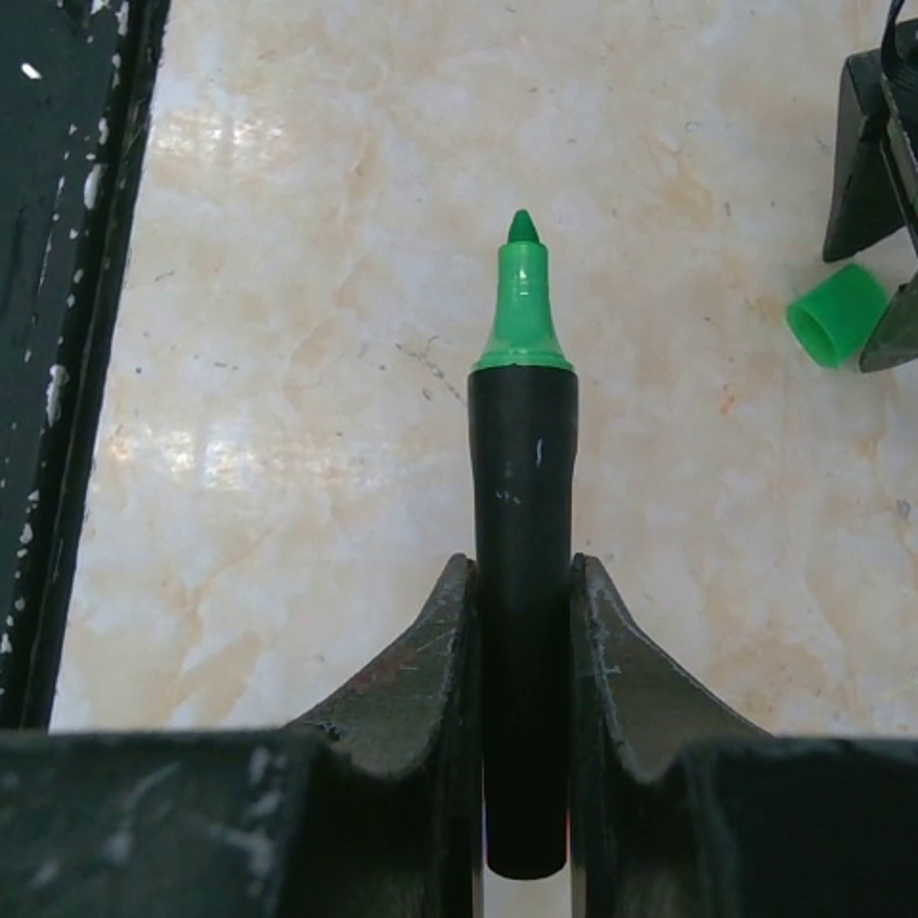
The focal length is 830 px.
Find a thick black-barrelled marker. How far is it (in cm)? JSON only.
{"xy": [519, 383], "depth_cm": 11.5}
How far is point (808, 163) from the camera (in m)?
0.307
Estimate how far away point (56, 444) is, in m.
0.233
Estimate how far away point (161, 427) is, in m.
0.241
